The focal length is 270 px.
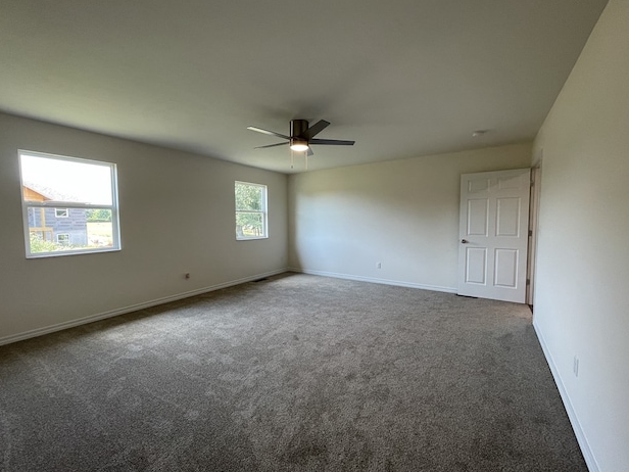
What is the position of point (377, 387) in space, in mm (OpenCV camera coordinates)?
(485, 1171, 2141)

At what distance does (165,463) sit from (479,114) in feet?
12.9

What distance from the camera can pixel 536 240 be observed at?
383cm

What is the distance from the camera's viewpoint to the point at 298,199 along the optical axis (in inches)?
257

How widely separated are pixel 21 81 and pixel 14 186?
131 centimetres

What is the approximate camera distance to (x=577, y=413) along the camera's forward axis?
1701mm

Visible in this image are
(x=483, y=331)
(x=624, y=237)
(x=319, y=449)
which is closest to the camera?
(x=624, y=237)

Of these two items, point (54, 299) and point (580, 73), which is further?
point (54, 299)

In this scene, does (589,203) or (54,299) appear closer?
(589,203)

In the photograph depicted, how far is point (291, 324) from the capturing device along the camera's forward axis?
3.41 metres

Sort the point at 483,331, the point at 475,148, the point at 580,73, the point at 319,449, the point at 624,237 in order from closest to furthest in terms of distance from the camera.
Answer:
the point at 624,237 < the point at 319,449 < the point at 580,73 < the point at 483,331 < the point at 475,148

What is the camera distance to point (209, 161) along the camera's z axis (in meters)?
4.90

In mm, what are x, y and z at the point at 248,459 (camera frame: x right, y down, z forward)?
(-361, 1222, 1516)

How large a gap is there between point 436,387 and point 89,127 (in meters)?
4.50

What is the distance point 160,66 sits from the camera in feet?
6.50

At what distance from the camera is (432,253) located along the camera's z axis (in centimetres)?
493

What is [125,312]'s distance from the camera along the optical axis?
3.82 m

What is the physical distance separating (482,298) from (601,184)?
11.0 ft

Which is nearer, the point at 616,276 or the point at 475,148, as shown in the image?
the point at 616,276

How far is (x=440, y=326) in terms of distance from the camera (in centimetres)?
331

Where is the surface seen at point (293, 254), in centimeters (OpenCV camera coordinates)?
(-52, 46, 676)

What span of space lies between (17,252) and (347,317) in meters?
3.79

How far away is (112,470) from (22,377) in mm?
1590
